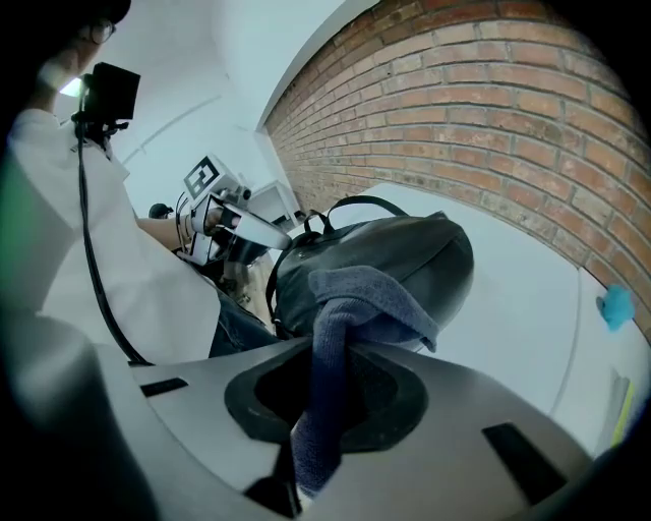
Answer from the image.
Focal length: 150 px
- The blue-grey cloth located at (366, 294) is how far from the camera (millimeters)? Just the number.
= 106
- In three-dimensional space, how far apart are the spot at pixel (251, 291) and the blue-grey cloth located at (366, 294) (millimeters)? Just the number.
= 1754
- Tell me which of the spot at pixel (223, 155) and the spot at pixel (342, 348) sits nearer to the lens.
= spot at pixel (342, 348)
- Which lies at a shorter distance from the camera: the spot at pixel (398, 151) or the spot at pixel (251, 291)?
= spot at pixel (398, 151)
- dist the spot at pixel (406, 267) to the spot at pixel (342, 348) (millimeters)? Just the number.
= 116
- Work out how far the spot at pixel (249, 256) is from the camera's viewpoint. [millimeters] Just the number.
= 240
